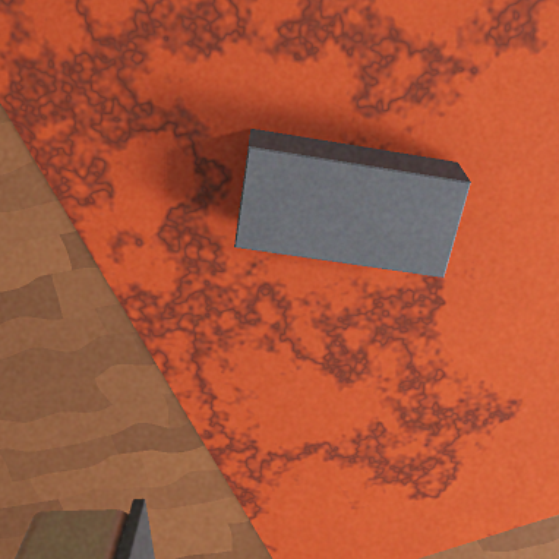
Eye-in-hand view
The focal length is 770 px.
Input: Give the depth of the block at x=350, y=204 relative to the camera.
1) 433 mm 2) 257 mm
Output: 2
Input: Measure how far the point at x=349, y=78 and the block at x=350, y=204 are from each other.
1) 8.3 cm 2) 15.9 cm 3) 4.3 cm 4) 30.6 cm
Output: 3
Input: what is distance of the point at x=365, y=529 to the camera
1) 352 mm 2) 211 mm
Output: 1
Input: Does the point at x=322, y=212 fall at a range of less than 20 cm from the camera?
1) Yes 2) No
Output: 2
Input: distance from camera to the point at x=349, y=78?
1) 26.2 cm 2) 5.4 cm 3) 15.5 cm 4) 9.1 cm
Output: 1
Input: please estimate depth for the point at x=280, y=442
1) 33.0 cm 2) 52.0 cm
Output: 1
